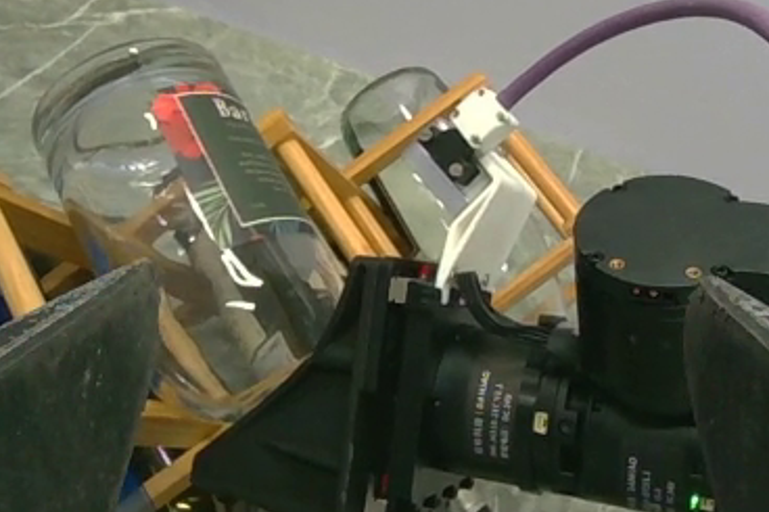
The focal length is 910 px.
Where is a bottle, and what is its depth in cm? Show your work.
Pixel: (180, 199)
Edge pixels: (110, 269), (278, 167)
Size in pixels = sqrt((278 - 110)^2 + (269 - 167)^2) = 197 px
Actual size: about 8.1 cm
Depth = focal length * actual size / size in pixels = 910 * 8.1 / 197 = 37.4 cm
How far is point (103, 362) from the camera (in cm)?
12.6
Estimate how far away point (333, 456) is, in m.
0.33
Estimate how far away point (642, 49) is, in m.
0.91
